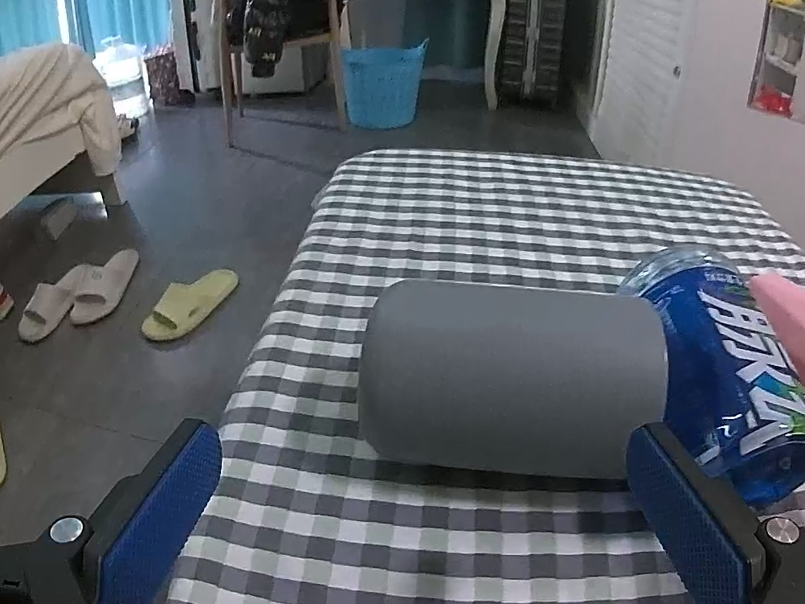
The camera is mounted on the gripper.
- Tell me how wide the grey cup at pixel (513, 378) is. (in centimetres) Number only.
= 6.6
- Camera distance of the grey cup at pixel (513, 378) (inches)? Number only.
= 6.0
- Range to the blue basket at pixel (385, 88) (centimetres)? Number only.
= 180.8
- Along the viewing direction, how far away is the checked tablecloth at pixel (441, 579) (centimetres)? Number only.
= 15.3
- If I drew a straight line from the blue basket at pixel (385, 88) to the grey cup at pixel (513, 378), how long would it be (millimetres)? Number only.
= 1843
